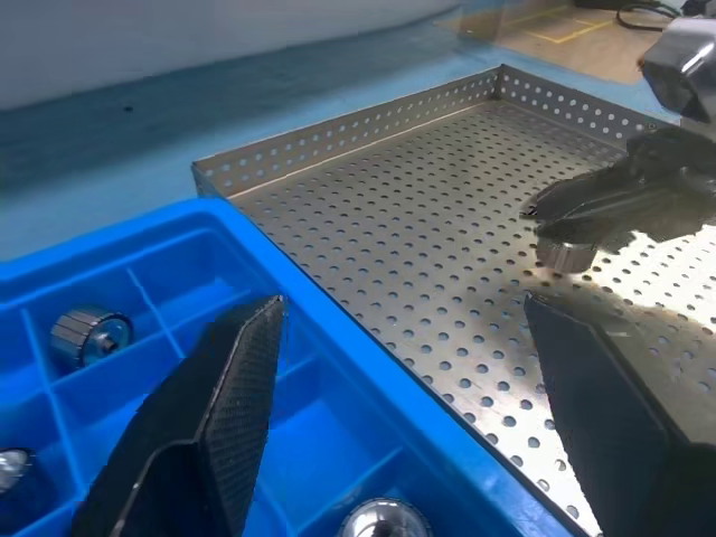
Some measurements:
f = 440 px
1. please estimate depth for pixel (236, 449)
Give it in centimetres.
about 7.3 centimetres
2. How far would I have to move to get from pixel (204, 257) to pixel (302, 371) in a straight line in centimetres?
about 10.8 centimetres
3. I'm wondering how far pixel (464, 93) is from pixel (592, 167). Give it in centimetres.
about 16.4 centimetres
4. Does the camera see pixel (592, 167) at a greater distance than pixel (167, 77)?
no
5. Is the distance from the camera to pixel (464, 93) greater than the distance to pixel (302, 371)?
yes
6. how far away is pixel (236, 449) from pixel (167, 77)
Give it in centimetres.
about 56.0 centimetres
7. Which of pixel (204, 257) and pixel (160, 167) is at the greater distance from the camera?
pixel (160, 167)
